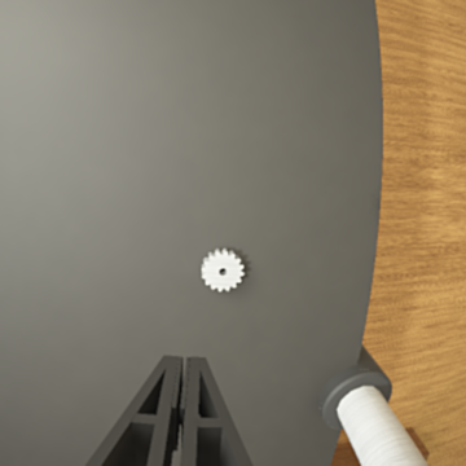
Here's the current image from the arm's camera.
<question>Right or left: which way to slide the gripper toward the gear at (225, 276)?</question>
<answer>right</answer>
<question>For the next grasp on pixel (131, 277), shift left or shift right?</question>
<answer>left</answer>
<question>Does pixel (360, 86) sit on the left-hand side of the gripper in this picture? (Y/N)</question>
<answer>N</answer>
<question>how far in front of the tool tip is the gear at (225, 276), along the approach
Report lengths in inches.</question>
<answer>7.8 in</answer>
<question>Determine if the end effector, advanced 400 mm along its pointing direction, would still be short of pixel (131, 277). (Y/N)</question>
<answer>N</answer>
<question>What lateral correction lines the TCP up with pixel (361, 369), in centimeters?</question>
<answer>right: 17.4 cm</answer>
